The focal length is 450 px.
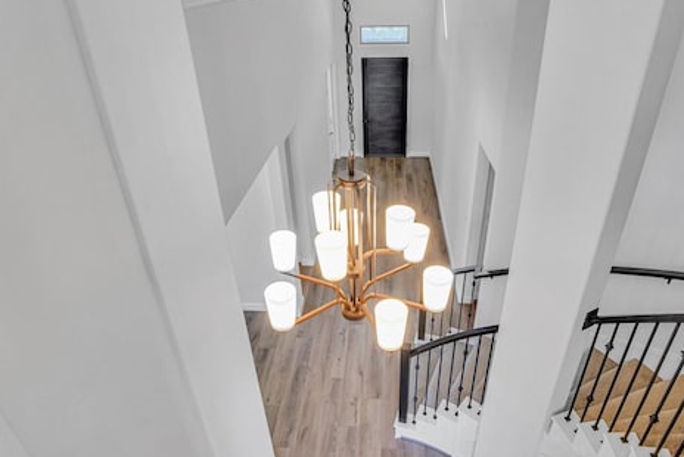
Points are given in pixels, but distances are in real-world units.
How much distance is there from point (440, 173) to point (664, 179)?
176 inches

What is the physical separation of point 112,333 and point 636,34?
6.82ft

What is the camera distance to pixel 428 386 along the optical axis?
13.7ft

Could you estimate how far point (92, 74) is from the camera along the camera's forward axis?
4.79 ft

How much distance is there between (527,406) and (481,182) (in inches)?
97.1

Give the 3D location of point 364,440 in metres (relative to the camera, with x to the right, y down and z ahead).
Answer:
(0.20, 1.76, 3.91)

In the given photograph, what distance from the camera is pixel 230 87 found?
2.78 metres

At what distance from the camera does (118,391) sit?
193cm

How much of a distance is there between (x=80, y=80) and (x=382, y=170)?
740 centimetres

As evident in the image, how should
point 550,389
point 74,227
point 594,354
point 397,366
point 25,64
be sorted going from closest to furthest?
point 25,64
point 74,227
point 550,389
point 594,354
point 397,366

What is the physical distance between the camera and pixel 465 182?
198 inches

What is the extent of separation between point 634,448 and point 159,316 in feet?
7.46

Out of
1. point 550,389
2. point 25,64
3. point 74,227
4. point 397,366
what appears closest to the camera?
point 25,64

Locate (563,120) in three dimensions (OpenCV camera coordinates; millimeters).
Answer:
(893, -436, 1750)

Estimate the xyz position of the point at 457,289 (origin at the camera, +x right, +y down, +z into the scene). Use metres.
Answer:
(1.33, 0.69, 5.14)

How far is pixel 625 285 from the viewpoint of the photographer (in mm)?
3467

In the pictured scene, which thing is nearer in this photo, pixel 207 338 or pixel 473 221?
pixel 207 338

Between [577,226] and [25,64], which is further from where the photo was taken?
[577,226]

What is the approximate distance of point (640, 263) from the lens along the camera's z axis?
3294mm

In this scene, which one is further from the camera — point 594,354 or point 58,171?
point 594,354

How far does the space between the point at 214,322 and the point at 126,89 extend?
51.4 inches

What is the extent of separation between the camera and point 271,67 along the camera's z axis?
3.64m

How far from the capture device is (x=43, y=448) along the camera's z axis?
1615 mm
